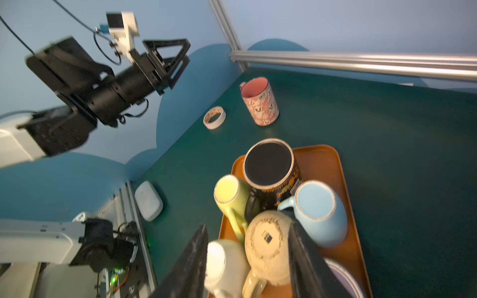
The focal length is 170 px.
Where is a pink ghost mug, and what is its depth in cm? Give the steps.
Pixel: (257, 94)
Edge pixels: (246, 106), (274, 97)
Apparent span = sqrt((274 - 246)**2 + (106 - 97)**2) = 29 px
Real span ~ 8.1 cm
Depth = focal length * real span / apparent span = 170 * 8.1 / 29 = 47.5 cm
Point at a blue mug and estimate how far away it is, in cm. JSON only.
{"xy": [315, 202], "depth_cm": 24.8}
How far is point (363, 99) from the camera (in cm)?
43.4
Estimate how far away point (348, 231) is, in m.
0.291
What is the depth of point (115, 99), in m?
0.308
